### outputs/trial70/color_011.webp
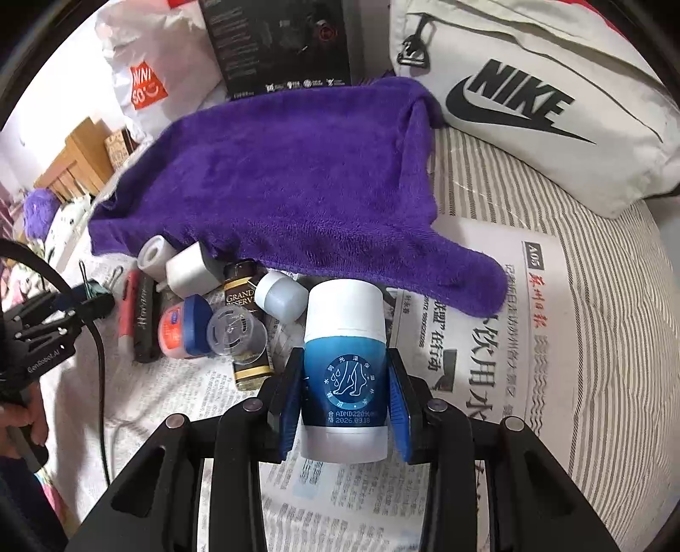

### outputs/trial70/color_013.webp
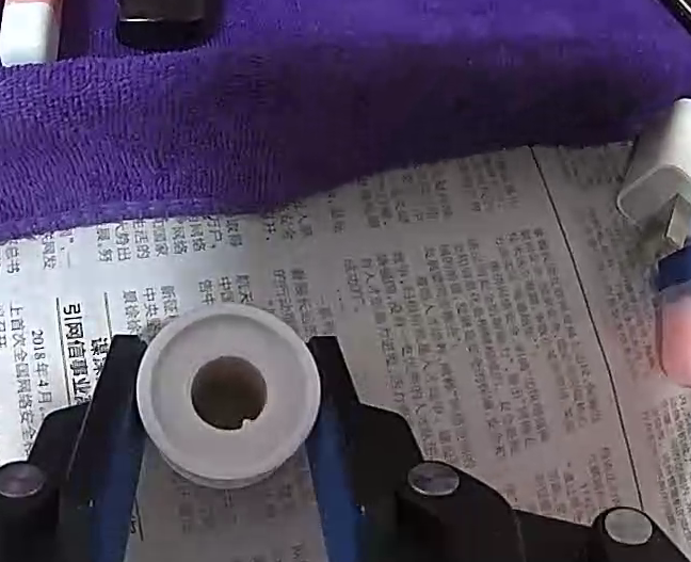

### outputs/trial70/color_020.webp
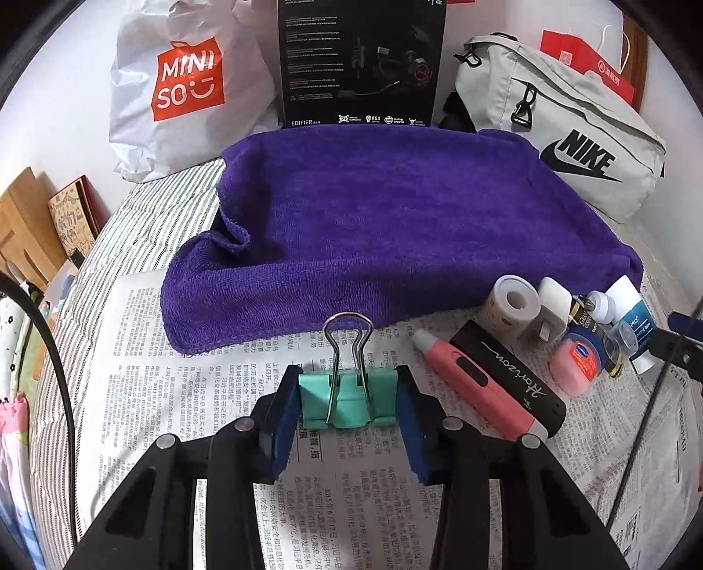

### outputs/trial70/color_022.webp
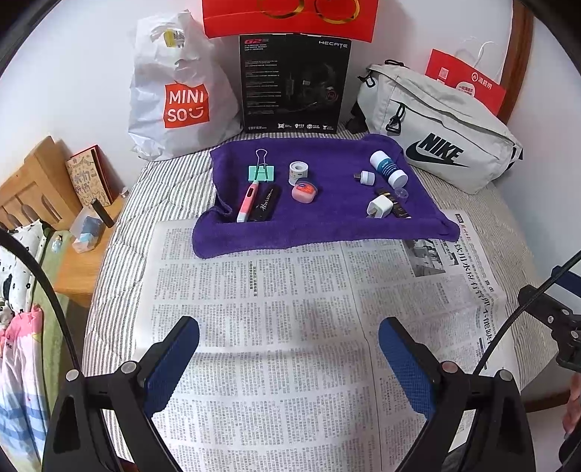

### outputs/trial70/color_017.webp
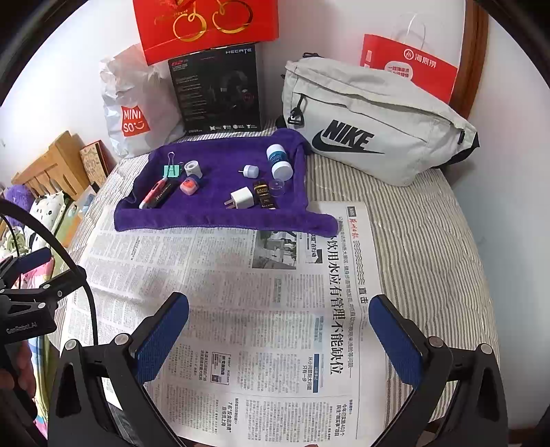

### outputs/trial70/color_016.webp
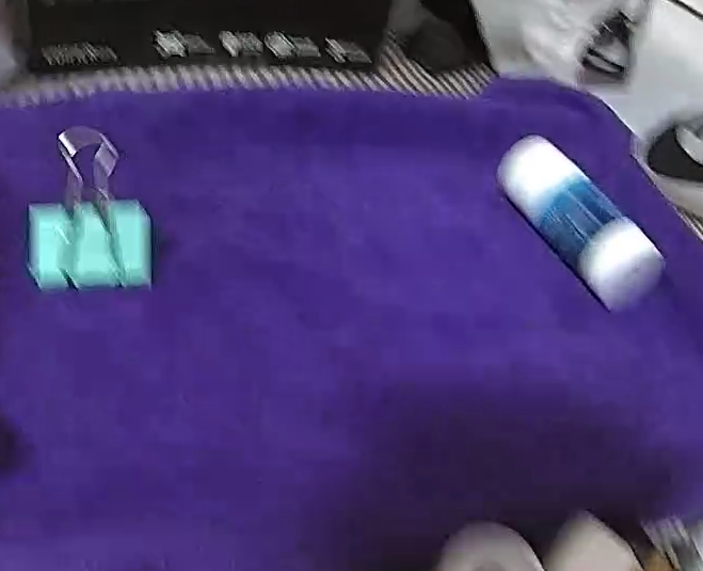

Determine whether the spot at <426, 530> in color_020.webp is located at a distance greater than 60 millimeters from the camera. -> Yes.
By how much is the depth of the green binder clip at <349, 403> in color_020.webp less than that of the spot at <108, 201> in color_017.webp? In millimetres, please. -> 277
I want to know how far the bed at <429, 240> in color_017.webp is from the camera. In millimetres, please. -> 301
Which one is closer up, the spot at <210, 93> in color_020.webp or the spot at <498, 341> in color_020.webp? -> spot at <498, 341> in color_020.webp
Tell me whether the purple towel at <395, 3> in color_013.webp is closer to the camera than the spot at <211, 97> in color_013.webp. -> No.
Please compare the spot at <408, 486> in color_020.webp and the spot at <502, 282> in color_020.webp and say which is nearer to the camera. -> spot at <408, 486> in color_020.webp
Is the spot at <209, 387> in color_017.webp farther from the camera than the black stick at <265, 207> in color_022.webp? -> No.
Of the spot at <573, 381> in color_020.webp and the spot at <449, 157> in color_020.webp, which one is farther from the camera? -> spot at <449, 157> in color_020.webp
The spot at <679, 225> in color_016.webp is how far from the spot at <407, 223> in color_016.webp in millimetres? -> 139
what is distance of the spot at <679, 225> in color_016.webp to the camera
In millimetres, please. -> 298
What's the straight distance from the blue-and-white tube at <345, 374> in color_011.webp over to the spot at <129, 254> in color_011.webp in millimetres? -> 237
